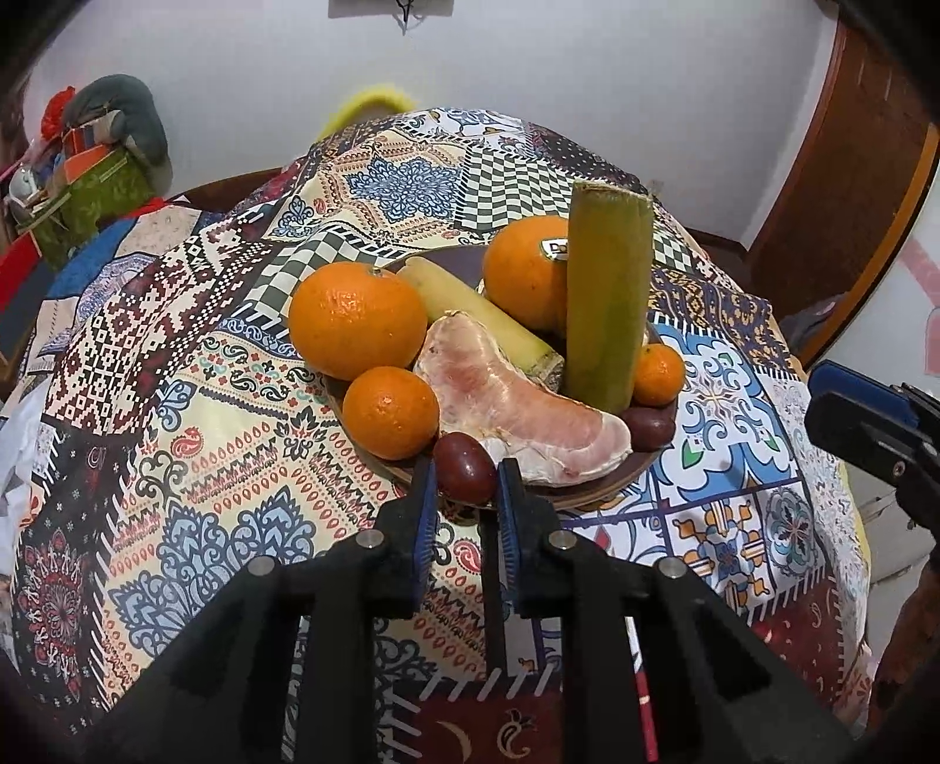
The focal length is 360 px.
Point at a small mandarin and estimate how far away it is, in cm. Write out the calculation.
Pixel: (391, 412)
Edge pixels: (353, 440), (429, 385)
Size in the image = √((429 − 353)² + (440 − 385)²) = 94 px
Physical size ≈ 3.5 cm
Depth = focal length × physical size ÷ size in the image = 360 × 3.5 ÷ 94 = 13.4 cm
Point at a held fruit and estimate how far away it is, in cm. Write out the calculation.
Pixel: (465, 471)
Edge pixels: (460, 432), (471, 505)
Size in the image = √((471 − 460)² + (505 − 432)²) = 74 px
Physical size ≈ 2.6 cm
Depth = focal length × physical size ÷ size in the image = 360 × 2.6 ÷ 74 = 12.6 cm
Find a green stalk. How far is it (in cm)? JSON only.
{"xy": [606, 294], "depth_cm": 13.0}
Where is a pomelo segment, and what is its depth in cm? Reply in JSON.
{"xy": [517, 400], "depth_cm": 14.0}
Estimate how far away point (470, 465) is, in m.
0.12
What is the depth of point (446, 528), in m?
0.14
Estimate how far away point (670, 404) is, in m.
0.17
